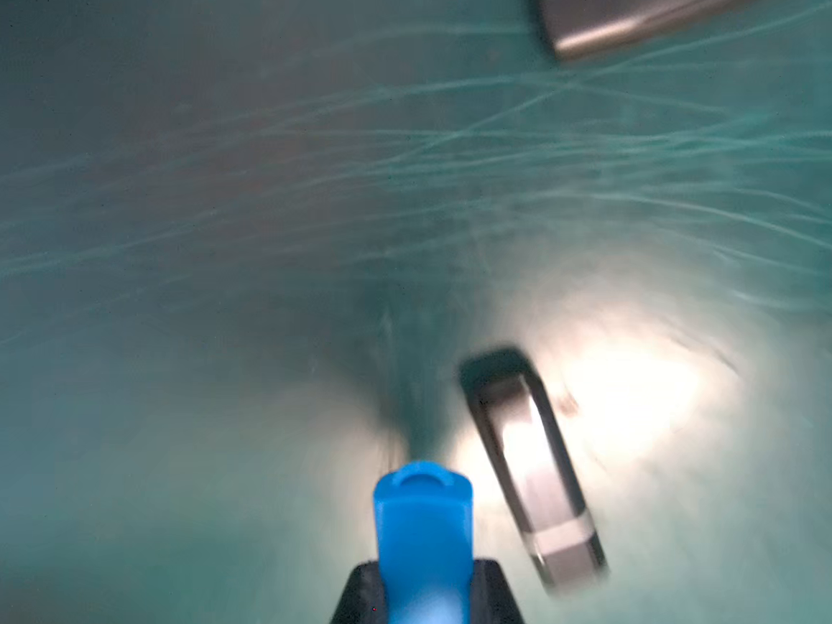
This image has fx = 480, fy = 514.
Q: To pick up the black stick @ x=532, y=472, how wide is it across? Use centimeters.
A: ~1.8 cm
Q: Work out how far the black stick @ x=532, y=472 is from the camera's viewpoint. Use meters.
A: ~0.116 m
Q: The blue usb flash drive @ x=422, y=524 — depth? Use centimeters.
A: ~8.4 cm
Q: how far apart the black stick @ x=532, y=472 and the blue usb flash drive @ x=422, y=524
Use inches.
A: ~1.6 in
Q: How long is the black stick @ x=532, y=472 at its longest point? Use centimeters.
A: ~6.3 cm
